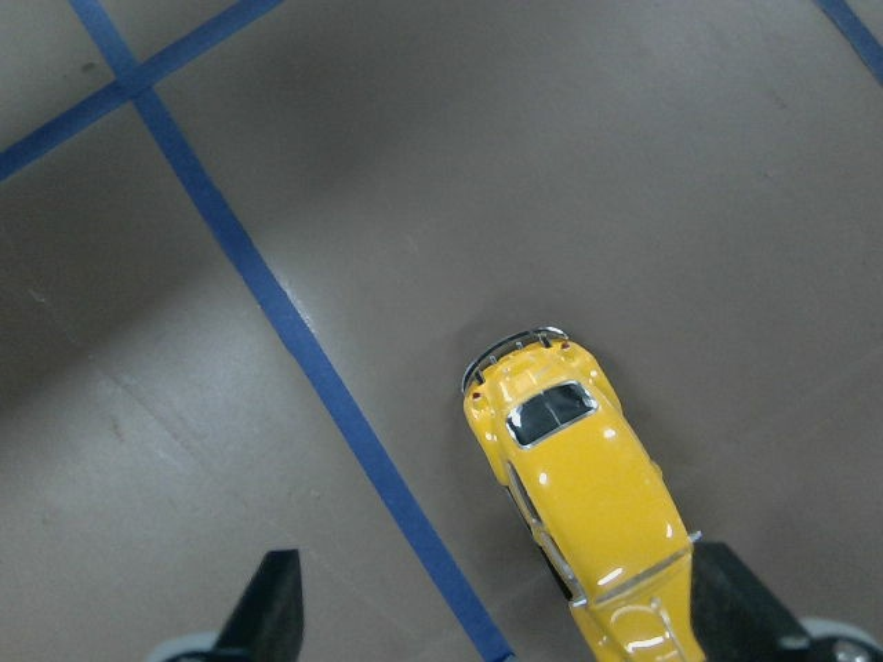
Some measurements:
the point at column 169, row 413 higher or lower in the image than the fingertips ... Higher
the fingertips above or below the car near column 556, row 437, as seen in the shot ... Below
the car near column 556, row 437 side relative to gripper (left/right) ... Right
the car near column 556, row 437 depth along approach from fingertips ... 3.3 centimetres
